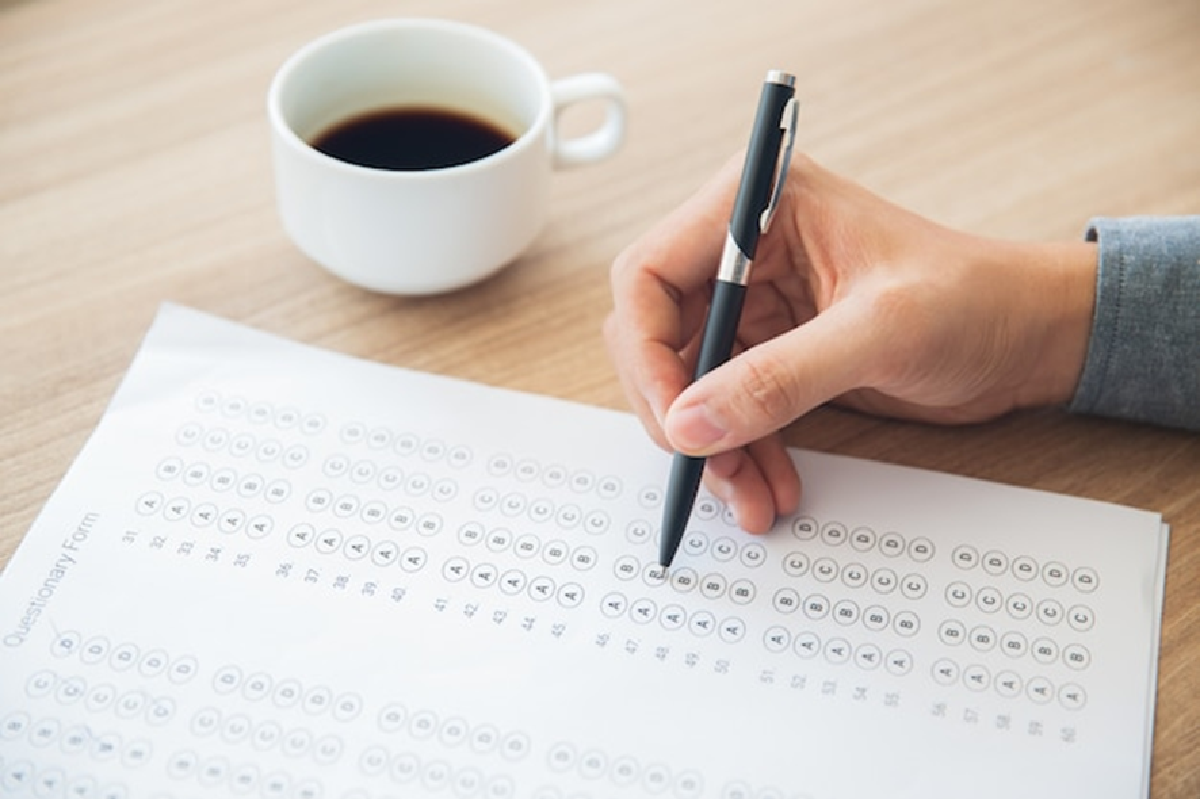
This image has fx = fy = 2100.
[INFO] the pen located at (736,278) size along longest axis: 0.13m
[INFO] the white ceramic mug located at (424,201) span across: 0.08m
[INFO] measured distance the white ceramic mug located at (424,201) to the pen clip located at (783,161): 0.10m
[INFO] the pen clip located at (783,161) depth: 0.56m
